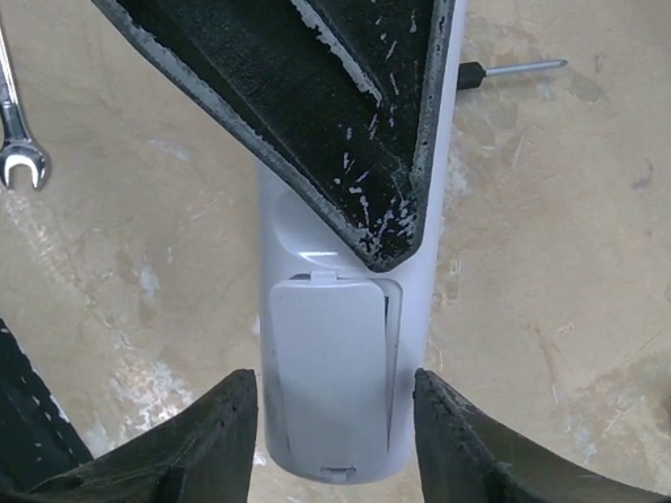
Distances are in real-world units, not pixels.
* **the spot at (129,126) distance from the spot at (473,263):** 19.5 centimeters
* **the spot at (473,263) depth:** 31.0 centimeters
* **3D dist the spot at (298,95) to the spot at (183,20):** 2.3 centimeters
